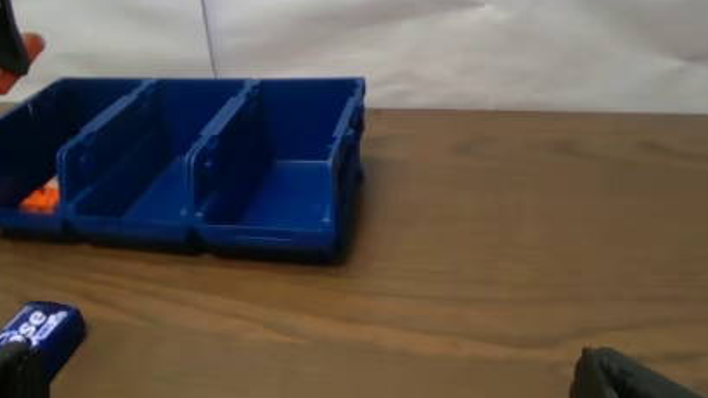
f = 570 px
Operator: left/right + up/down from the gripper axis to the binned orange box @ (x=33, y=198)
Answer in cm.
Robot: Left 22.8cm, then down 15.3cm.
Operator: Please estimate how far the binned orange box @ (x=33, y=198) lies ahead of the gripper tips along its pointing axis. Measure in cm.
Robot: Around 30.6cm.
